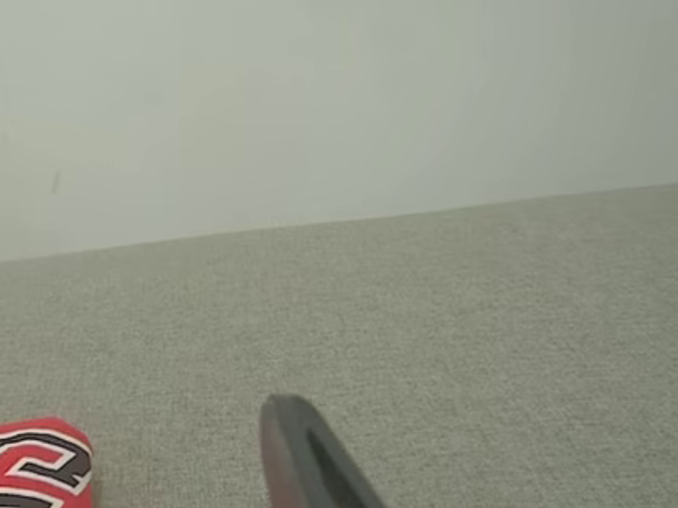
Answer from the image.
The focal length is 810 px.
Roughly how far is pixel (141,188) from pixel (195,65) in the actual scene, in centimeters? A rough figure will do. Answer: 10
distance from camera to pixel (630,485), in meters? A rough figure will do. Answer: 0.25
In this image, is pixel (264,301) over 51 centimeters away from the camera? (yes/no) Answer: No
